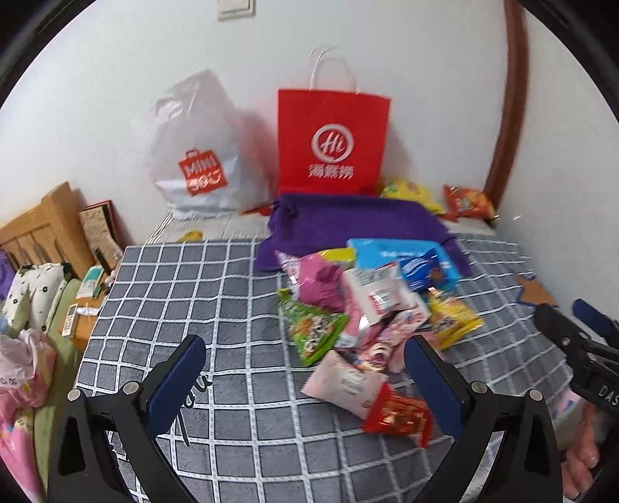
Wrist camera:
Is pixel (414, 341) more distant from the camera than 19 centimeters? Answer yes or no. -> No
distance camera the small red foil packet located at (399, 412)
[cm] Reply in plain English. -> Maybe 18.3 centimeters.
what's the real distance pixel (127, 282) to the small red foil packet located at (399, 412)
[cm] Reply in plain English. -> 42.7 centimeters
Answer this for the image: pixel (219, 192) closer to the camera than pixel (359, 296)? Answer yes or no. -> No
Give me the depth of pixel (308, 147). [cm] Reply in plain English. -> Maybe 44.8 centimeters.
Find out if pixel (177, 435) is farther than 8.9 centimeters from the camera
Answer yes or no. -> Yes
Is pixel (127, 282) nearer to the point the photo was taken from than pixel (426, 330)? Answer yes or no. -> No
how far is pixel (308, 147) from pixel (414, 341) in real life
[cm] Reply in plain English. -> Around 45.6 centimeters.
